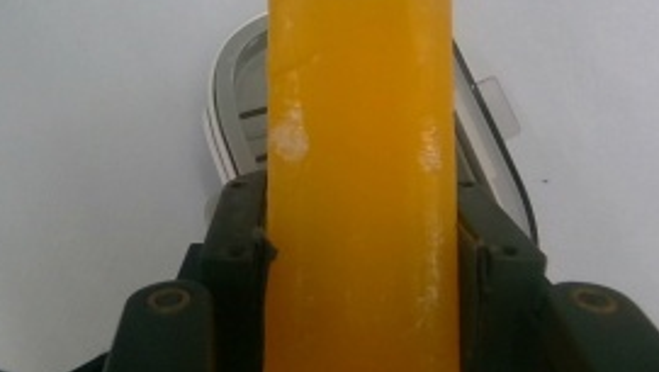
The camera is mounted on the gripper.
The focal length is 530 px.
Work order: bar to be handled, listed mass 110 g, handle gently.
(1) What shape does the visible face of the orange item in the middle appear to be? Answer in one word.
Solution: Rectangle
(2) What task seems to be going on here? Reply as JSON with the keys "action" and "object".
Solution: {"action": "holding above a container", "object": "orange bar"}
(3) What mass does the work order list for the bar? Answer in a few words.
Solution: 110 g
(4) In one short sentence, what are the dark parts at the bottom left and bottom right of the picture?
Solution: They are the two fingers of a gripper.
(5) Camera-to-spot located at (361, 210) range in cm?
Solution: 8.4 cm.
